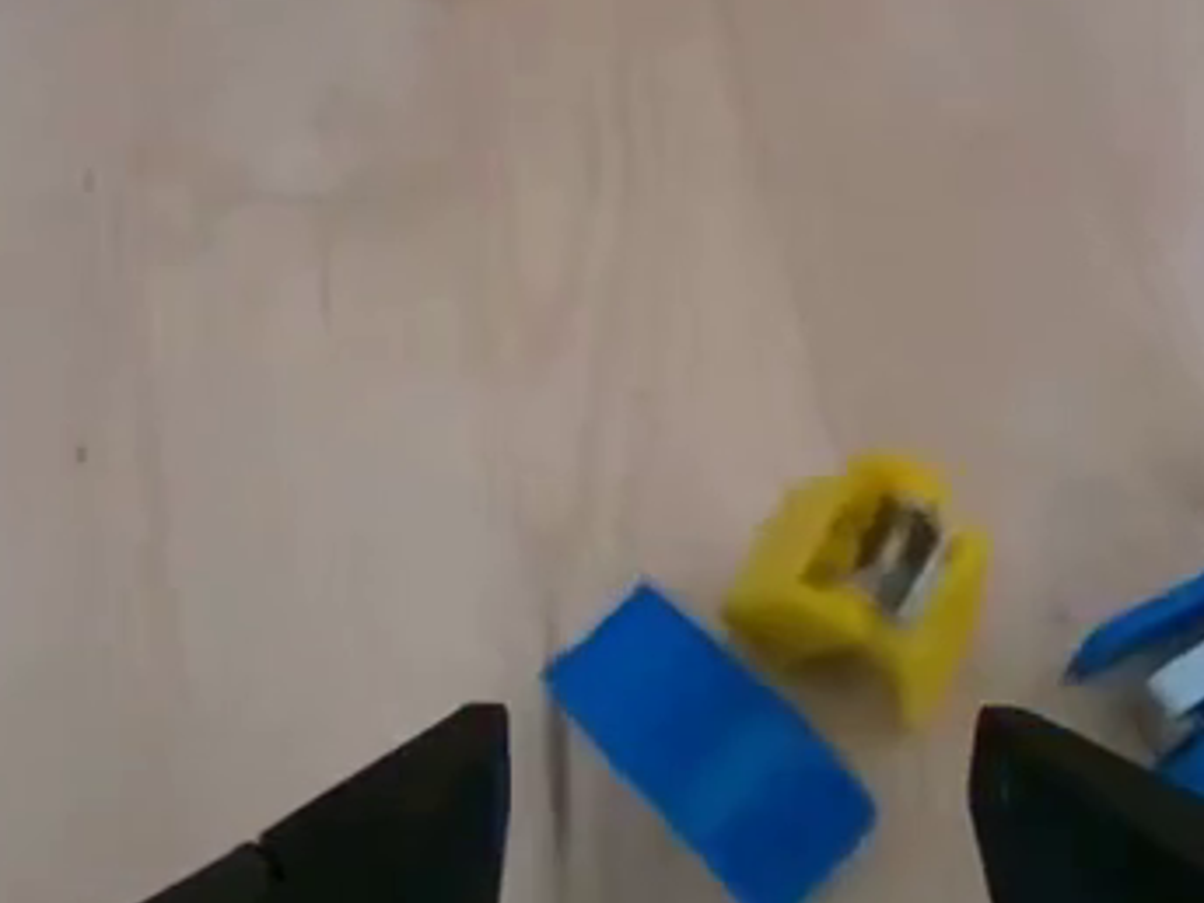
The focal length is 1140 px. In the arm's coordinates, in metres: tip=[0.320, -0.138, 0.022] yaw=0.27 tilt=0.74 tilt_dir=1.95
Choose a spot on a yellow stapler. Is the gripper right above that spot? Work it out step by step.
Yellow stapler: pixel (855, 575)
Spot straight below the gripper: (739, 777)
Error right in the image ≈ 0.014 m
Error up in the image ≈ 0.023 m
Image right, in the arm's axes = (cos(yaw), sin(yaw)) = (cos(0.27), sin(0.27)) = (0.964, 0.267)
Image up, in the arm's axes = (-sin(yaw), cos(yaw)) = (-0.267, 0.964)
Move = error right · image right + error up · image up = 0.014 · (0.964, 0.267) + 0.023 · (-0.267, 0.964) = (0.007, 0.026) m
New position = tip + move = (0.320, -0.138) + (0.007, 0.026) = (0.327, -0.112) m
Distance to move = √(0.007² + 0.026²) = 0.027 m
Lined up (within 0.02 m)? 0.027 ≥ 0.02, so no
